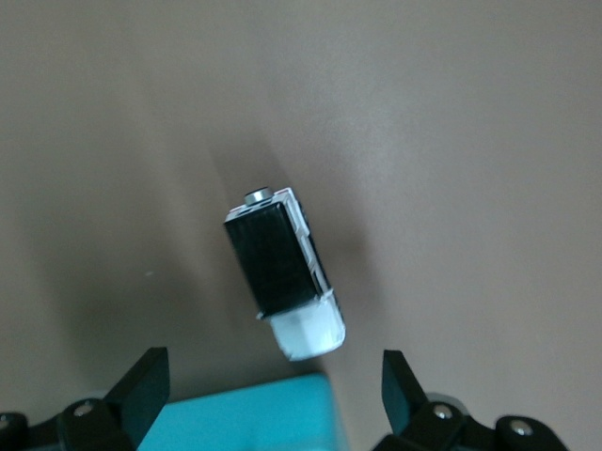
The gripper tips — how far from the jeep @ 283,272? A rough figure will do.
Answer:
About 7 cm from the jeep @ 283,272.
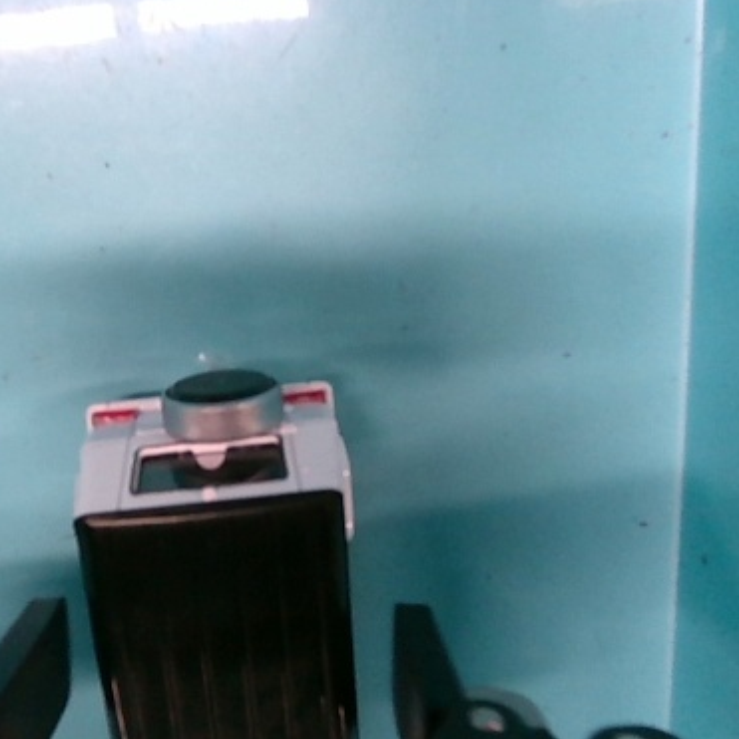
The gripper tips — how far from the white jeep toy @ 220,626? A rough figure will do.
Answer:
About 4 cm from the white jeep toy @ 220,626.
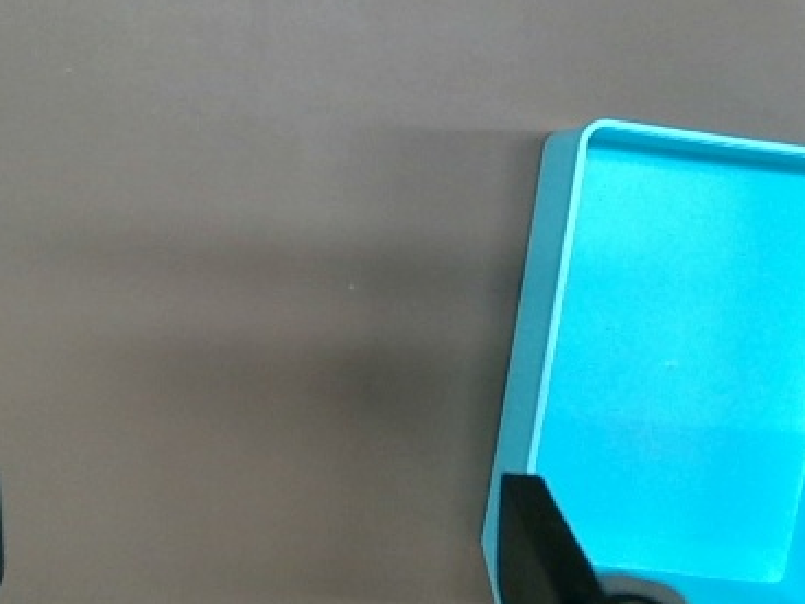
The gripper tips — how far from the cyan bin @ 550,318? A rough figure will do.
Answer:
About 35 cm from the cyan bin @ 550,318.
